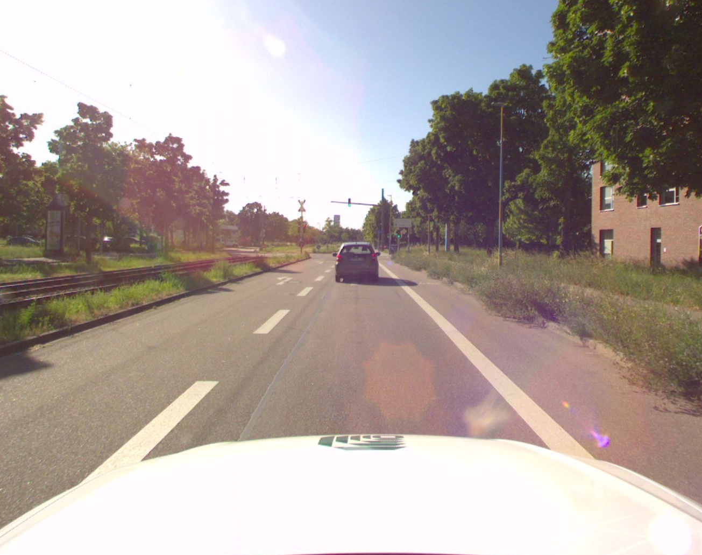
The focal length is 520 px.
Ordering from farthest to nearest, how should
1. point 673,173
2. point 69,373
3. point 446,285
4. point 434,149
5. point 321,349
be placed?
point 434,149, point 446,285, point 673,173, point 321,349, point 69,373

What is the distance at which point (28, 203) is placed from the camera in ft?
138

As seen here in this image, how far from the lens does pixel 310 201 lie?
5176 centimetres

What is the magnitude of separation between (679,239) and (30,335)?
132ft

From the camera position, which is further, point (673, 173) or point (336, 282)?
point (336, 282)

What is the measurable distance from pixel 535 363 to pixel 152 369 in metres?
4.65

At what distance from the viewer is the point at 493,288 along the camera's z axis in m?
11.7

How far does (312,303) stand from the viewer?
13.0 m

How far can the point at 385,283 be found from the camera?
61.7 ft

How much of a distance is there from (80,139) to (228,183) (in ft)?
82.7

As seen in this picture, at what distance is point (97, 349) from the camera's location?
293 inches

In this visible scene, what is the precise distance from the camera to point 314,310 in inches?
466

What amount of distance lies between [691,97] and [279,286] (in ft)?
41.9

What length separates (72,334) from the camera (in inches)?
347

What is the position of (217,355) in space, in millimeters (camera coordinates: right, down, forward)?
(-1780, 1009, 7097)

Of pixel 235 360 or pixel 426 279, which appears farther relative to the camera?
pixel 426 279

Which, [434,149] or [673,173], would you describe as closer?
[673,173]

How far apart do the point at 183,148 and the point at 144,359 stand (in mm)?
35331

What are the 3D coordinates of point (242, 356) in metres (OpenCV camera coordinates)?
(-1.45, 1.02, 7.08)

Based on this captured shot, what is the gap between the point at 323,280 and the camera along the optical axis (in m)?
20.8

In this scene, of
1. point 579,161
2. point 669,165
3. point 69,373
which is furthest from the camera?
point 579,161

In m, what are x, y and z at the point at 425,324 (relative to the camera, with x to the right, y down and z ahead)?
(1.35, 0.82, 9.49)

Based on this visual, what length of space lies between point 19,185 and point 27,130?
16.2 feet
